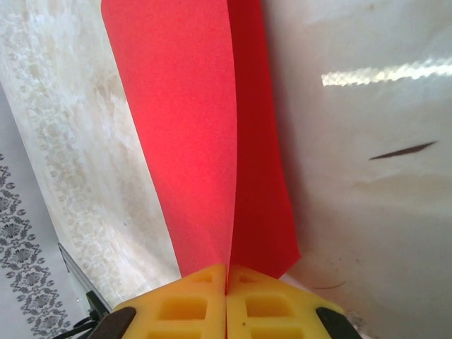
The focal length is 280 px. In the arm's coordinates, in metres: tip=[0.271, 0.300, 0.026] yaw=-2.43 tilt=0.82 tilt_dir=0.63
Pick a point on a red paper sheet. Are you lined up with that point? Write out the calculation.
Red paper sheet: pixel (196, 84)
Where the gripper would land, going straight down: (261, 254)
Error right in the image ≈ -0.030 m
Error up in the image ≈ 0.060 m
Image right, in the arm's axes = (cos(yaw), sin(yaw)) = (cos(-2.43), sin(-2.43)) = (-0.757, -0.653)
Image up, in the arm's axes = (-sin(yaw), cos(yaw)) = (0.653, -0.757)
Move = error right * image right + error up * image up = -0.030 * (-0.757, -0.653) + 0.060 * (0.653, -0.757) = (0.062, -0.026) m
Goal = tip + move = (0.271, 0.300) + (0.062, -0.026) = (0.333, 0.274) m
Distance to move = sqrt(0.062^2 + (-0.026)^2) = 0.067 m
Lined up (within 0.02 m)? 0.067 >= 0.02, so no
